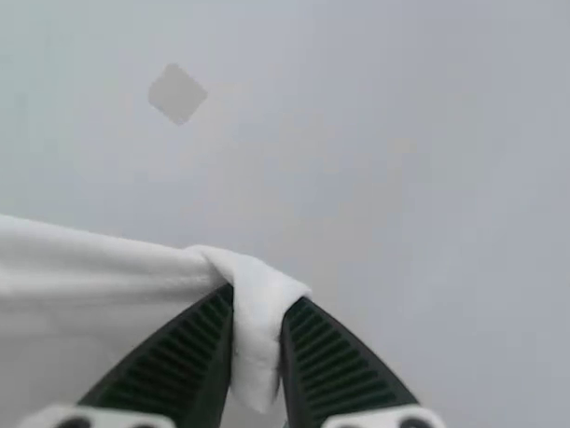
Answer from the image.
Q: In this picture, how far from the camera is pixel (x=203, y=10)? Answer in cm.
A: 47.9
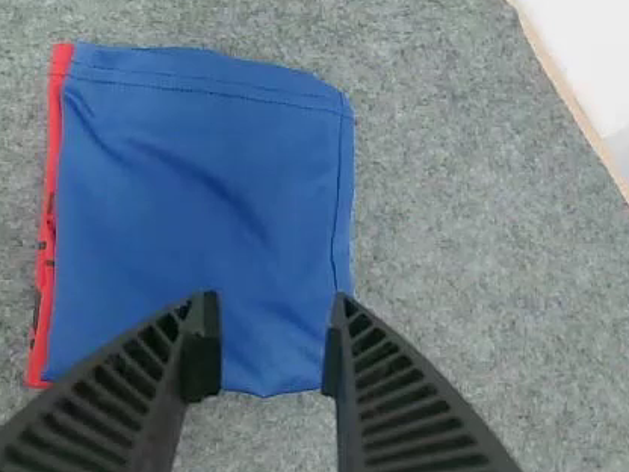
Q: In this picture, how far from the camera is pixel (x=50, y=153)? Answer in cm.
A: 32.6
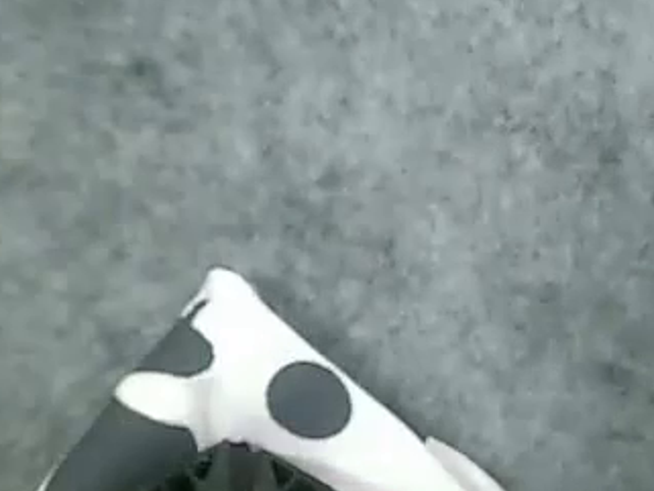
Q: In this picture, how far from the camera is pixel (x=223, y=412)? Answer in cm.
A: 11.5
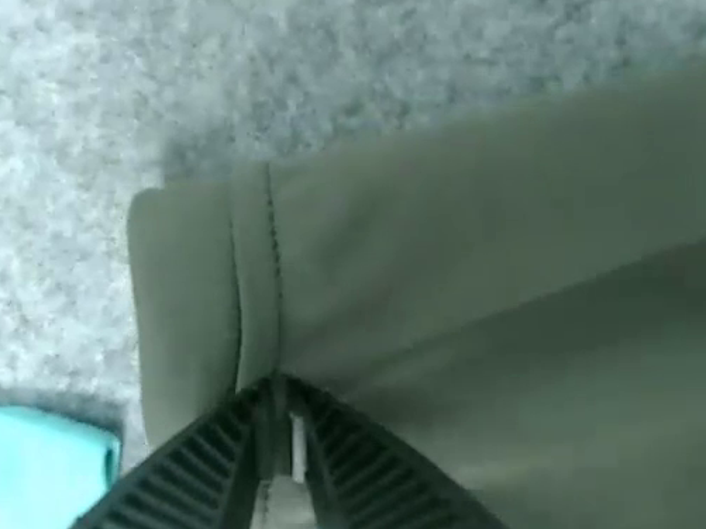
Q: In this picture, how far from the camera is pixel (x=320, y=336)? Answer in cm.
A: 12.8
